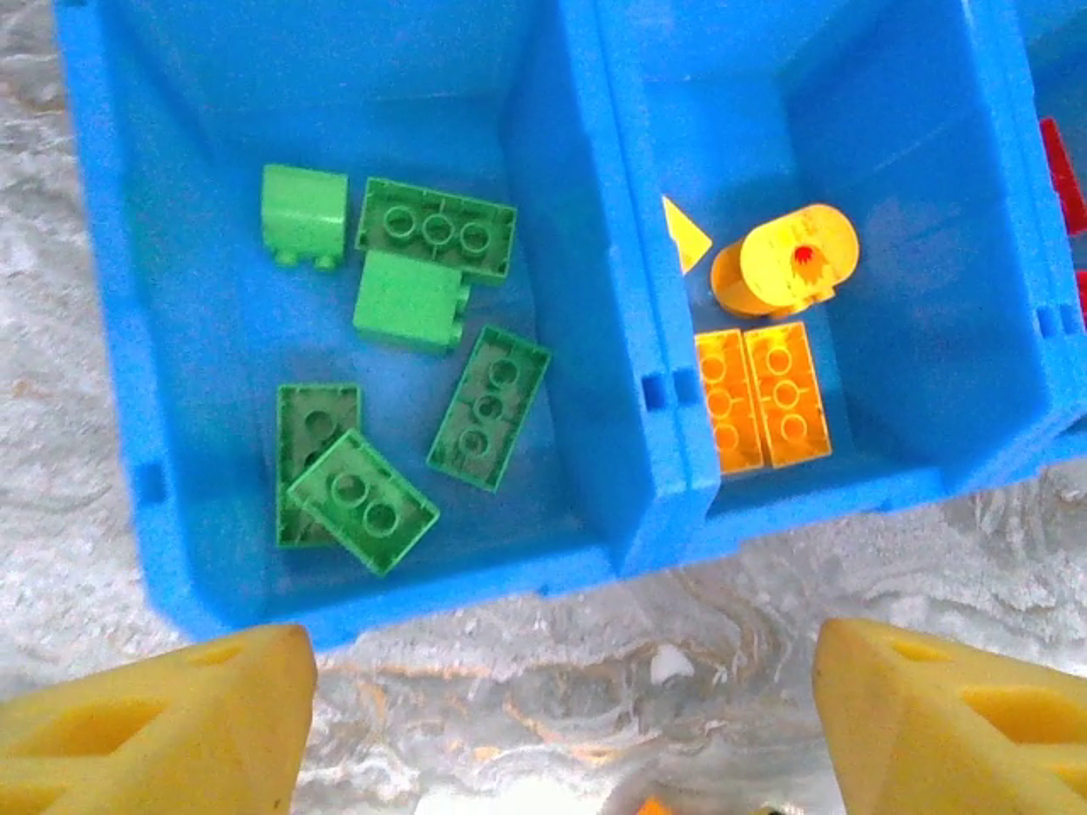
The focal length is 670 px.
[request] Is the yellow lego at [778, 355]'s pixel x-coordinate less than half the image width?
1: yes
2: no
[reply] 2
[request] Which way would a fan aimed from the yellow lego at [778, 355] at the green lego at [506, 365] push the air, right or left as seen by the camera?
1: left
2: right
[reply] 1
